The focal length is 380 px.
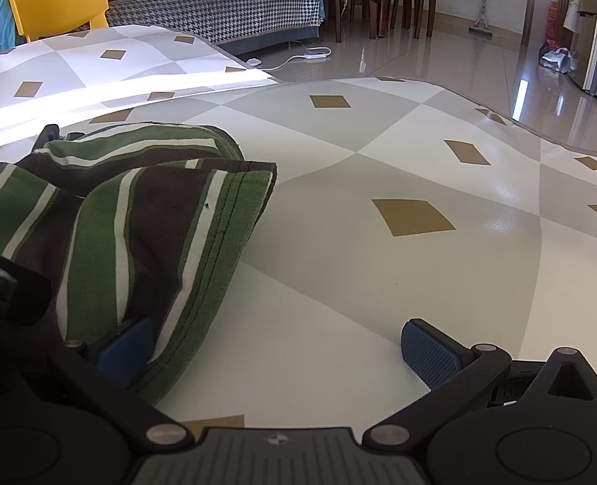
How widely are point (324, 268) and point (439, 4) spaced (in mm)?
4590

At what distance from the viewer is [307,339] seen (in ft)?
0.514

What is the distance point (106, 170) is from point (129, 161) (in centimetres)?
1.6

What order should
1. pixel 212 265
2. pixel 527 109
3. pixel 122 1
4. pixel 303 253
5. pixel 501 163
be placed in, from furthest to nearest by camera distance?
pixel 527 109
pixel 122 1
pixel 501 163
pixel 303 253
pixel 212 265

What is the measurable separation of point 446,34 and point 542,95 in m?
1.539

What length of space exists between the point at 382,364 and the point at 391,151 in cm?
24.4

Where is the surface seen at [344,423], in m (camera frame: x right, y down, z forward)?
(0.017, 0.066, 0.128)

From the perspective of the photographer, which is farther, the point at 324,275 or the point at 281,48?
the point at 281,48

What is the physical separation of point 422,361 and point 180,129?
183 millimetres

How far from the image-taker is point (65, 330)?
0.129 metres

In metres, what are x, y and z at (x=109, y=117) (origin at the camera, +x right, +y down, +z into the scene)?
(-0.210, -0.140, 0.373)

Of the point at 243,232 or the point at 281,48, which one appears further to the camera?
the point at 281,48

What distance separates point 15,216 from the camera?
15.6cm

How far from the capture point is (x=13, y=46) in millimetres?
603

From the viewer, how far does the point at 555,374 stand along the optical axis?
0.072 metres

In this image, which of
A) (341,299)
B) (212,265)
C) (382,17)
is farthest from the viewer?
(382,17)

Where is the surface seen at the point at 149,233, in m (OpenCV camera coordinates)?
(-0.067, -0.004, 0.163)

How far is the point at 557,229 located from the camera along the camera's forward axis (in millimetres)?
235

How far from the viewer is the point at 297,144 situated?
1.113 ft

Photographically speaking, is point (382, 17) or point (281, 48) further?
point (382, 17)

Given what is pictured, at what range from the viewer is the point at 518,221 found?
0.237m

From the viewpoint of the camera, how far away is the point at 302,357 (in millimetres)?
150

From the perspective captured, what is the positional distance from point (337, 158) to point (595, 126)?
1.966m
